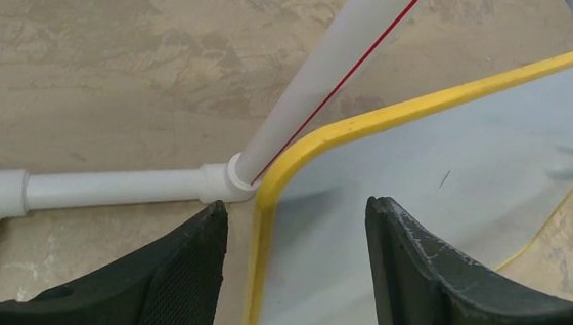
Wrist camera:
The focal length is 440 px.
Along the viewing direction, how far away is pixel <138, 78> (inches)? 16.5 inches
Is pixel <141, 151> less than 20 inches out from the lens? yes
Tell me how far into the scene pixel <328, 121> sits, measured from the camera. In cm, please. 47.2 centimetres
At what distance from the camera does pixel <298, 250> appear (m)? 0.175 metres
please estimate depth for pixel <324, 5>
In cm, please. 53.5 centimetres
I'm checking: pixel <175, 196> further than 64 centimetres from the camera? no
